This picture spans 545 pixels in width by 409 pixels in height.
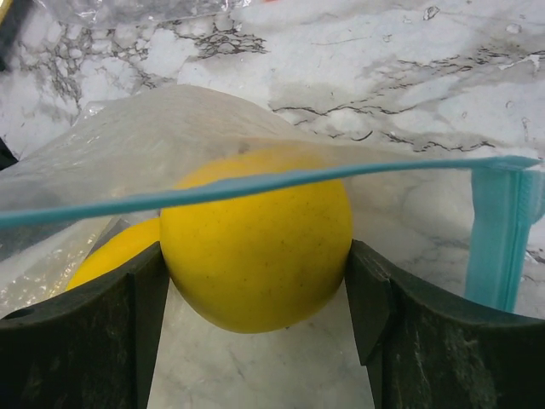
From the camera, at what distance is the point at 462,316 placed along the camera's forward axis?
0.213ft

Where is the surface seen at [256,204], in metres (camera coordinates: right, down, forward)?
(-0.006, 0.000, 0.111)

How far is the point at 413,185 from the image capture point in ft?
0.545

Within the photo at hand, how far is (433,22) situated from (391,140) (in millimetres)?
69

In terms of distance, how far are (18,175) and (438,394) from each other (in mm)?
261

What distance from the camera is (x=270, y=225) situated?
11.0 cm

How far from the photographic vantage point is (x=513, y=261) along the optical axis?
13.9cm

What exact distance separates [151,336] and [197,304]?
0.061 ft

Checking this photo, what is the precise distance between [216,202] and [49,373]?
6.3 cm

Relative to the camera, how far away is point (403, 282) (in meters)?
0.094

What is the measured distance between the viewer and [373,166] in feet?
0.577

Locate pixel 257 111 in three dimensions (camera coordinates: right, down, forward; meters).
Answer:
(-0.011, -0.062, 0.220)

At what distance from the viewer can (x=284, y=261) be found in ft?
0.366

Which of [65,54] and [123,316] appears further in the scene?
[65,54]

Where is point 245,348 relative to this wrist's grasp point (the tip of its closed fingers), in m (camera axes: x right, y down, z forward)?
(-0.009, 0.062, 0.040)

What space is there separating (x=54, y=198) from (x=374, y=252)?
0.686ft

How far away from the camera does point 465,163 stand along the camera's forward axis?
0.517 feet

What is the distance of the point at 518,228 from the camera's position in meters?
0.139

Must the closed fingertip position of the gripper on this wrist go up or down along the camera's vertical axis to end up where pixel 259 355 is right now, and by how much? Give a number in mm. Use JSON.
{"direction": "down", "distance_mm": 64}

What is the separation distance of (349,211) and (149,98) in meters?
0.209

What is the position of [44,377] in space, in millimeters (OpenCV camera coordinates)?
(-43, 32, 62)

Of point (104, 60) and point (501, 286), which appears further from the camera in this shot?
point (104, 60)

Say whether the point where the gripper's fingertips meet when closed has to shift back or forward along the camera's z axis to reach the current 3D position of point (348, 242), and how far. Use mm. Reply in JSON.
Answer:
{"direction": "back", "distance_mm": 19}

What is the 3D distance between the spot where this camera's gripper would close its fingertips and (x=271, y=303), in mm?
38

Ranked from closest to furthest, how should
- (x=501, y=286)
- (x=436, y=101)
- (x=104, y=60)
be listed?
(x=501, y=286)
(x=436, y=101)
(x=104, y=60)

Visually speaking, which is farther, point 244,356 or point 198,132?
point 198,132

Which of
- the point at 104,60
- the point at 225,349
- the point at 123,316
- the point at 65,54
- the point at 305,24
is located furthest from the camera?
the point at 65,54
